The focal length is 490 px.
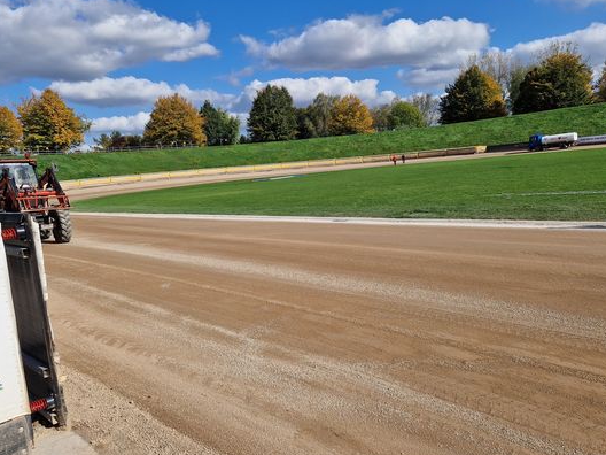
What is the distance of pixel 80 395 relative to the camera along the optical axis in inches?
190

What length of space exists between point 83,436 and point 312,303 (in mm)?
3652

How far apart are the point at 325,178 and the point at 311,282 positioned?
1362 inches

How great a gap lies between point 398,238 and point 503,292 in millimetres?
5032

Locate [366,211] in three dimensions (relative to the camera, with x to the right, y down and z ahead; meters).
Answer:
(2.30, -0.55, 17.72)

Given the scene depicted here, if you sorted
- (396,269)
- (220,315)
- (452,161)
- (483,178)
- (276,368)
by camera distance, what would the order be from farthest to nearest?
(452,161) → (483,178) → (396,269) → (220,315) → (276,368)

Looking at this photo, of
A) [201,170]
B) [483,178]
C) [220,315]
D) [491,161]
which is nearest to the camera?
[220,315]

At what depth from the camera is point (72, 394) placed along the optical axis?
4.89m

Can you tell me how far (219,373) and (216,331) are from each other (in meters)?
1.30

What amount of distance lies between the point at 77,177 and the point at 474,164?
1916 inches

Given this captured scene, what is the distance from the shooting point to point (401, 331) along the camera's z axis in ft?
18.9

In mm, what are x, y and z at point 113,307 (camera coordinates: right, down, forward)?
(-2959, 1247, 7811)

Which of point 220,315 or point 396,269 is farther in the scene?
point 396,269

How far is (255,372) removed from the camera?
4989mm

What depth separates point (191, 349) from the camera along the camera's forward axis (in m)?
5.77

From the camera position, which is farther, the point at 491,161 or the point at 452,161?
the point at 452,161

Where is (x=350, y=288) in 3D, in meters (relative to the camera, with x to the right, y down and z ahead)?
(0.75, 0.97, 7.75)

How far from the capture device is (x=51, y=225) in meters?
15.6

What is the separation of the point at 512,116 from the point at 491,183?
6031 cm

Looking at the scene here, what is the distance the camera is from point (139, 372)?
17.2ft

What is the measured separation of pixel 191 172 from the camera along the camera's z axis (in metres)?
67.4

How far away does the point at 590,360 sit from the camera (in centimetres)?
460
